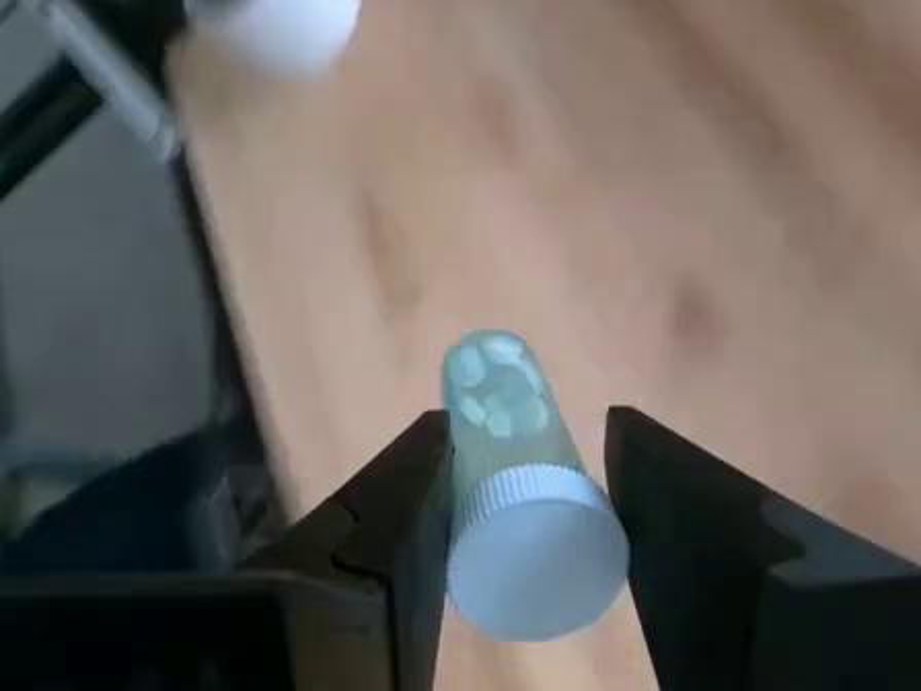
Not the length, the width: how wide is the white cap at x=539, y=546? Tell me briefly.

The white cap at x=539, y=546: about 2.4 cm.

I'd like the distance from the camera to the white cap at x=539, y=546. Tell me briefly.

Around 8.8 cm.

